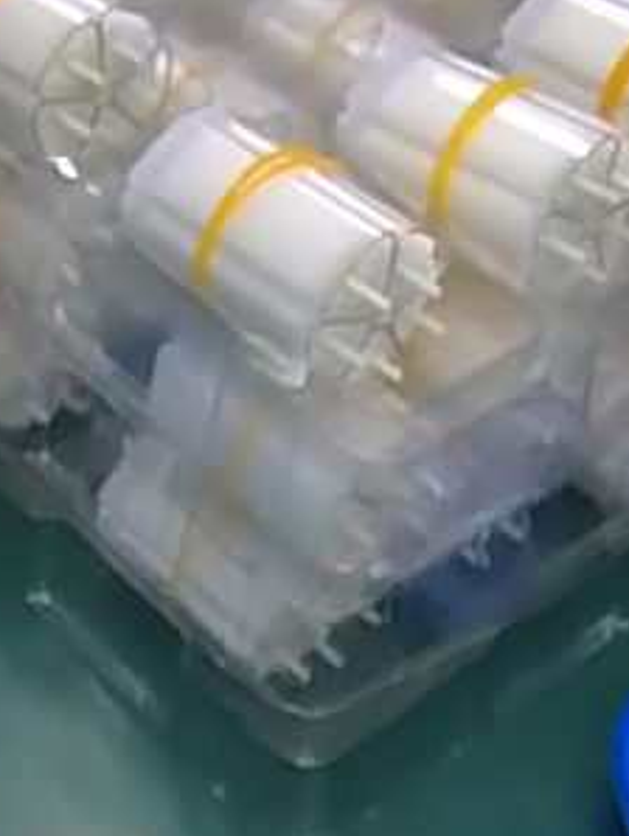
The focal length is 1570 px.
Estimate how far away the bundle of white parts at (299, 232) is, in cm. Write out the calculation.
Endpoints: (129, 171), (399, 376)
Actual size ≈ 6.7 cm
Apparent size = √((399 - 129)² + (376 - 171)²) = 339 px
Depth = focal length · actual size / apparent size = 1570 · 6.7 / 339 = 31.0 cm
